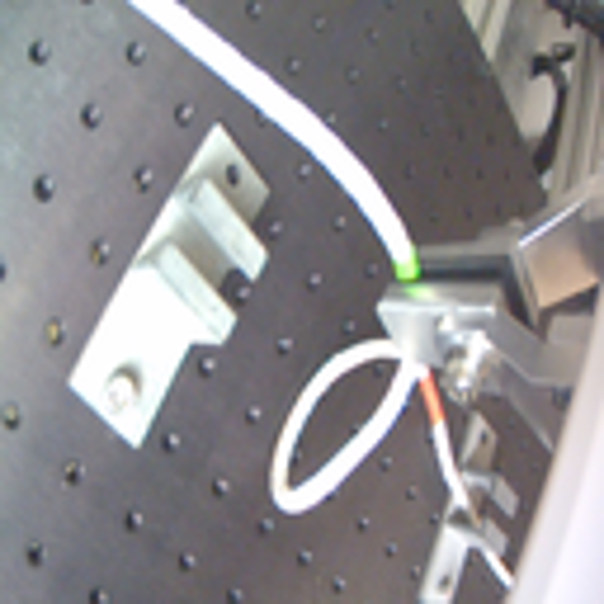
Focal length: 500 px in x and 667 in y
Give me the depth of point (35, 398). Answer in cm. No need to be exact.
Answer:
14
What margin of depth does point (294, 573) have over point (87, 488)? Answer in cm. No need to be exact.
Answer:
5
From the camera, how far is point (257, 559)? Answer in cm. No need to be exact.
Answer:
19
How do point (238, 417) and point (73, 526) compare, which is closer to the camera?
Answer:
point (73, 526)
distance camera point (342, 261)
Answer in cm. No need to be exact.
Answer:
22
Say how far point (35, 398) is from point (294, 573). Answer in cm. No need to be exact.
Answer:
12
